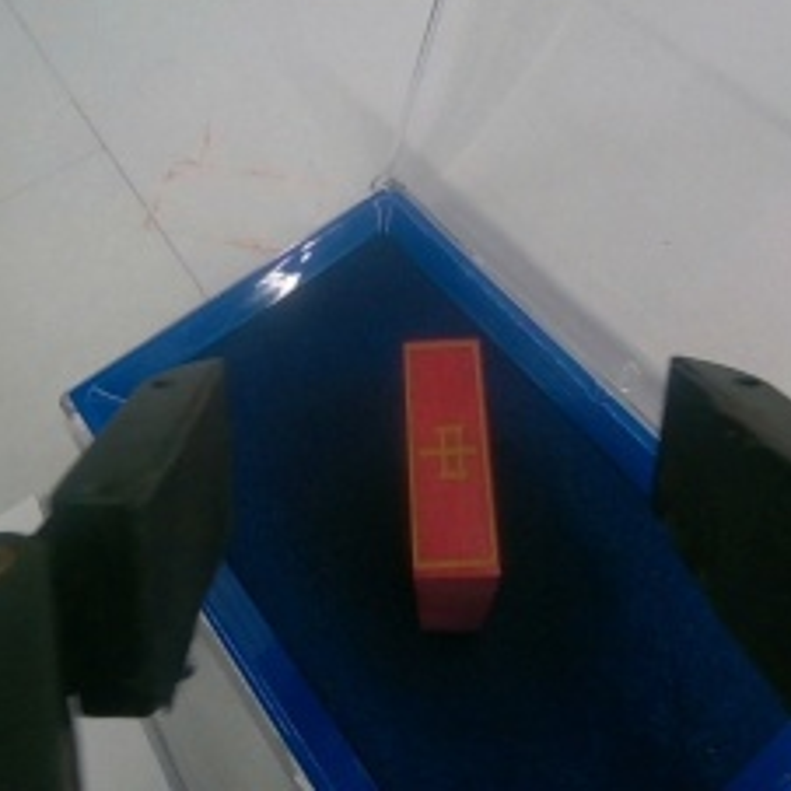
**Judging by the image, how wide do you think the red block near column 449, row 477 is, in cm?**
Just about 1.0 centimetres.

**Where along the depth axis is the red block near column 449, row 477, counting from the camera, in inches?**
About 3.6 inches.

